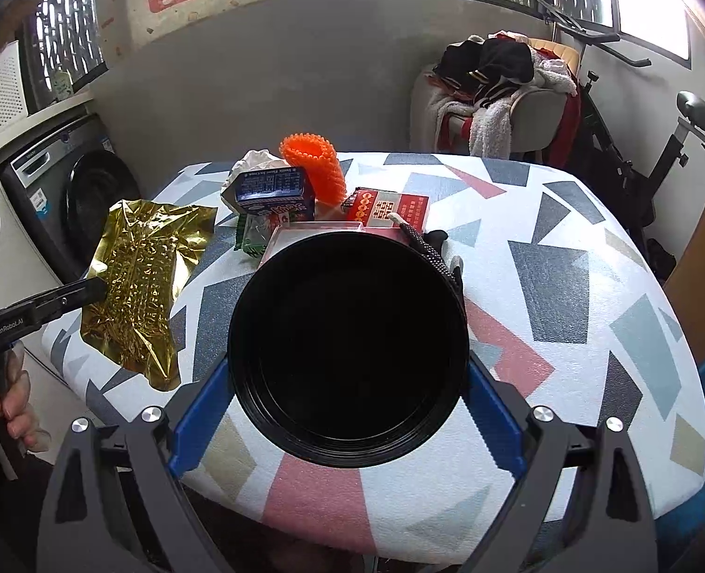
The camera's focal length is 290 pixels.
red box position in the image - (388, 207)
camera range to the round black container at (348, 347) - 0.12 m
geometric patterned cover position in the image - (558, 305)
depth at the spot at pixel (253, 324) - 0.12 m
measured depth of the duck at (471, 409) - no duck visible
